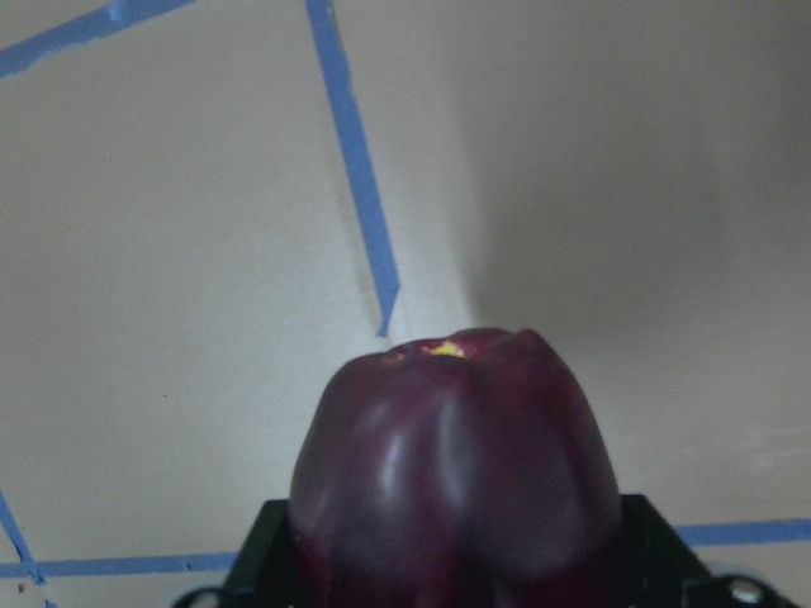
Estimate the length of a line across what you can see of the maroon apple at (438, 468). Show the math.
Real size ≈ 7.5 cm
Edge pixels: (295, 468), (611, 468)
Size in the image = 611 - 295 = 316 px
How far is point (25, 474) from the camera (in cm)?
30.1
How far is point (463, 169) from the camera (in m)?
0.20
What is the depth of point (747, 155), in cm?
18.2
